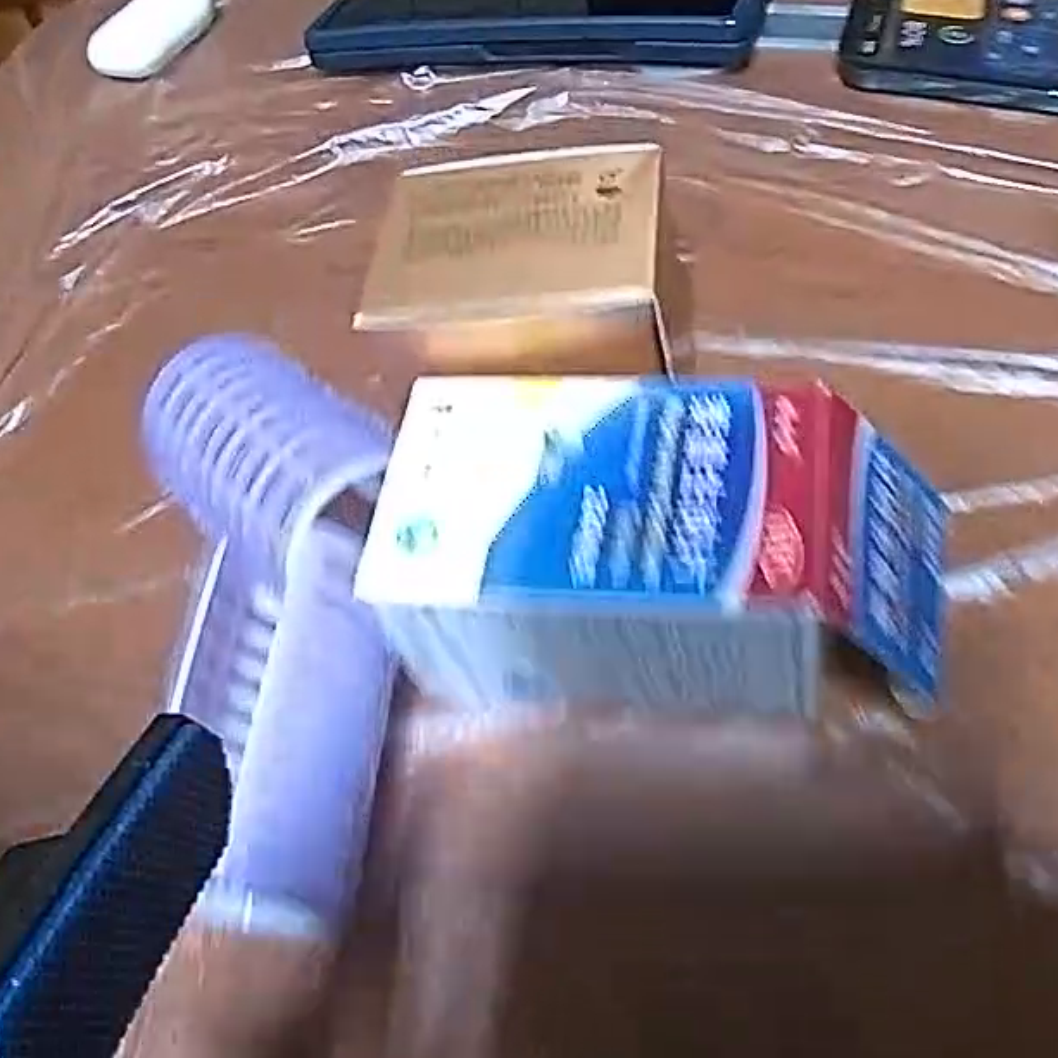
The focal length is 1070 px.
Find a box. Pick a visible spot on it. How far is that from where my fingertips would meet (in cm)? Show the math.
Where the fingertips would meet: pixel (680, 733), depth: about 12.9 cm
Box: pixel (582, 534), depth: about 17.1 cm
Forward = object depth - fingertip depth = 17.1 - 12.9 = 4.2 cm
Right of the fingertips: about -1.6 cm
Down from the fingertips: about -2.1 cm
Distance = sqrt(forward^2 + right^2 + down^2) = sqrt(4.2^2 + (-1.6)^2 + (-2.1)^2) = 5.0 cm
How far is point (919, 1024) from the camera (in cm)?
15.7
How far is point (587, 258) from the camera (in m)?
0.193
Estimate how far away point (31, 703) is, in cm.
21.3
